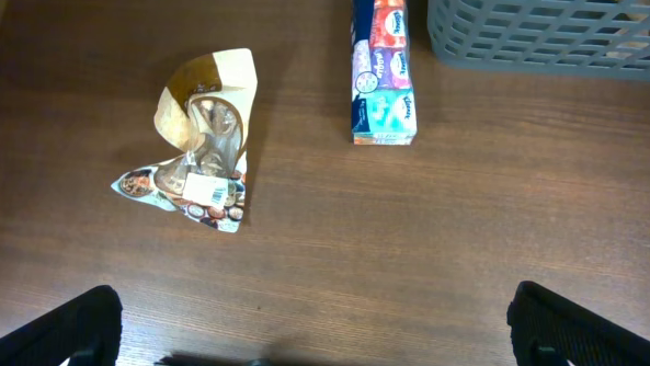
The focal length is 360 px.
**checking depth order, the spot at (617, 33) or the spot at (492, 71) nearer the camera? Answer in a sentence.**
That's the spot at (617, 33).

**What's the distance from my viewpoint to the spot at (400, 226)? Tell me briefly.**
Depth: 426 millimeters.

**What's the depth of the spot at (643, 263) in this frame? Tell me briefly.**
395 millimeters from the camera.

